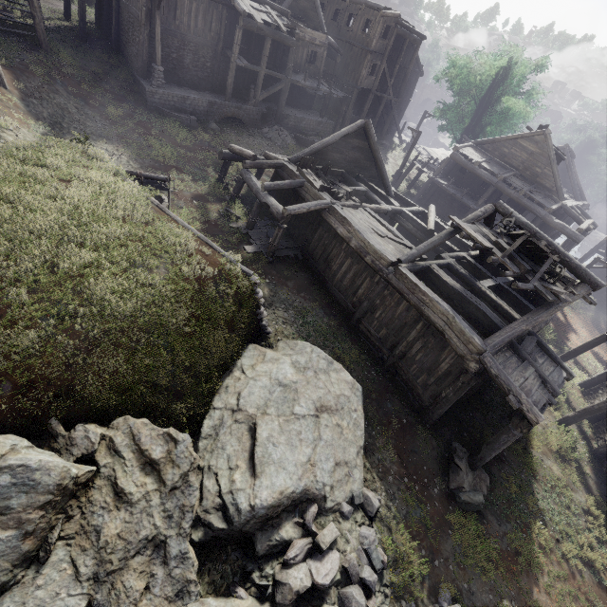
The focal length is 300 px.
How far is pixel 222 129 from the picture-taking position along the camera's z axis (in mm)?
22422

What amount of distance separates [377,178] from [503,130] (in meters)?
23.5

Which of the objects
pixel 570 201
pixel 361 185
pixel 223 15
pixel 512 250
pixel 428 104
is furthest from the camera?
pixel 428 104

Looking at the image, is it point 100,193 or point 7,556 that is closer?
point 7,556

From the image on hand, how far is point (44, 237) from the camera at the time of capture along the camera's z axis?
7160mm

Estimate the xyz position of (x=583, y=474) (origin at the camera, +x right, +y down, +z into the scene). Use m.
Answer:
(12.16, 7.43, 13.16)

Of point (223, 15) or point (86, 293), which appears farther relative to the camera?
point (223, 15)

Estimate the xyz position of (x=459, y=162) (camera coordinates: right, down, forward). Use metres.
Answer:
(12.91, -11.65, 25.11)

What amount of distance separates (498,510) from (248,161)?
18.1m

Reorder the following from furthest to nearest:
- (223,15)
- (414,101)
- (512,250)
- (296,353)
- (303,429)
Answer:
(414,101), (223,15), (512,250), (296,353), (303,429)

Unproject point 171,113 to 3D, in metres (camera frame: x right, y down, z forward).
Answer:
(-8.64, -12.41, 19.81)

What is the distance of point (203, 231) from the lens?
14797 millimetres

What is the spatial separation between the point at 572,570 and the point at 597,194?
237 ft

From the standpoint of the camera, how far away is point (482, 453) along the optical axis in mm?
10391

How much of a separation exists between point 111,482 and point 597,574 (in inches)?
606

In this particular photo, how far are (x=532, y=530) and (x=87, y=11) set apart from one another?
149ft

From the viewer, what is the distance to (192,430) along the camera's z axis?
8438 millimetres

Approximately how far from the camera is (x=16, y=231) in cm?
689

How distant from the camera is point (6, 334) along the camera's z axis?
5840 millimetres

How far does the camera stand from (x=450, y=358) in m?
10.9

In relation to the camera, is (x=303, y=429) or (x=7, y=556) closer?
(x=7, y=556)

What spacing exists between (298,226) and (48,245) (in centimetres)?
1130

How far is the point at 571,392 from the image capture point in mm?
17062
